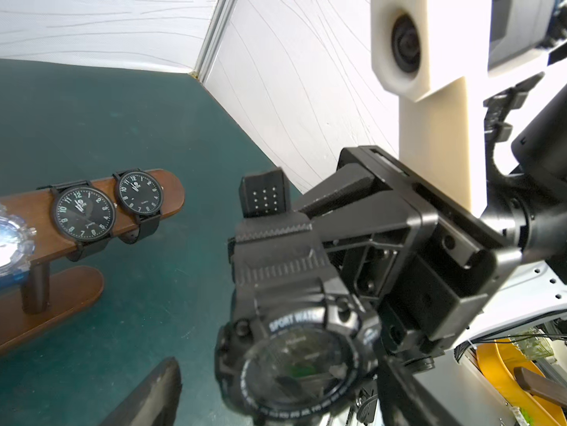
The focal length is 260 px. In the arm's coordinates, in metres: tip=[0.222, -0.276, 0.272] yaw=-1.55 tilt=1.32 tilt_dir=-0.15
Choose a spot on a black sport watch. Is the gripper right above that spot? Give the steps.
Black sport watch: pixel (295, 364)
Spot straight below the gripper: (279, 373)
Error right in the image: about -0.006 m (measured parallel to the ground, though from here the point appears right of the landing spot)
Error up in the image: about -0.004 m
Image right, in the arm's axes = (cos(yaw), sin(yaw)) = (cos(-1.55), sin(-1.55)) = (0.021, -1.000)
Image up, in the arm's axes = (-sin(yaw), cos(yaw)) = (1.000, 0.021)
Move = error right * image right + error up * image up = -0.006 * (0.021, -1.000) + (-0.004) * (1.000, 0.021) = (-0.004, 0.006) m
New position = tip + move = (0.222, -0.276) + (-0.004, 0.006) = (0.218, -0.270) m
Distance to move = sqrt((-0.004)^2 + 0.006^2) = 0.007 m
Lined up (within 0.02 m)? 0.007 < 0.02, so yes
